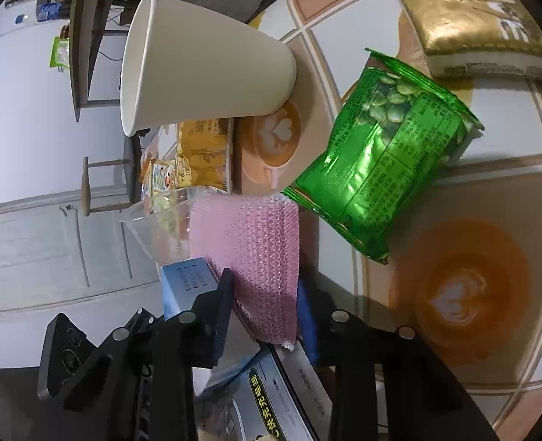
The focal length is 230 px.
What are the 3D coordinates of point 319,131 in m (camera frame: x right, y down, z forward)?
(0.024, -0.044, 0.105)

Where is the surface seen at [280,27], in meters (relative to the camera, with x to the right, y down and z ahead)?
(0.008, -0.120, 0.102)

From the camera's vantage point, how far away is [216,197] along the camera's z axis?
0.454 feet

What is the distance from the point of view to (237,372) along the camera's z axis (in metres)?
0.127

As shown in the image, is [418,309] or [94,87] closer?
[418,309]

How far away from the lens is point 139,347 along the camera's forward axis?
6.5cm

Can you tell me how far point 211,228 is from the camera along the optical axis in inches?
5.31

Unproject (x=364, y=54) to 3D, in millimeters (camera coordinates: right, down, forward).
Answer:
(43, -75, 76)

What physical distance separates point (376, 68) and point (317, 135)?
4.8 cm

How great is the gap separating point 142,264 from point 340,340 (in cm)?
197.9

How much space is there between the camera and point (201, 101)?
83 millimetres

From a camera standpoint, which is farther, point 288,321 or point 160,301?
point 160,301

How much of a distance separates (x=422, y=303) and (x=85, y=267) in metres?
2.040

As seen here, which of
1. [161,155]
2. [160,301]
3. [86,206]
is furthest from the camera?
[160,301]

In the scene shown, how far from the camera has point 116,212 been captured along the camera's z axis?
5.005 ft

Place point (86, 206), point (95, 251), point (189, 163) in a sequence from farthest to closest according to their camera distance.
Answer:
point (95, 251)
point (86, 206)
point (189, 163)

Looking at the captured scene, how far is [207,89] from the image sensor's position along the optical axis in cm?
7.8

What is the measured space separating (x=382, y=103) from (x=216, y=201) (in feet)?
0.347

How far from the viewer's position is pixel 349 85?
87mm

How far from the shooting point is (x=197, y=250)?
150 millimetres

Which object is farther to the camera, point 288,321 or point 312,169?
point 288,321

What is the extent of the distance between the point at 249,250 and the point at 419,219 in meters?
0.079

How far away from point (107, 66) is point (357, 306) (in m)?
1.747
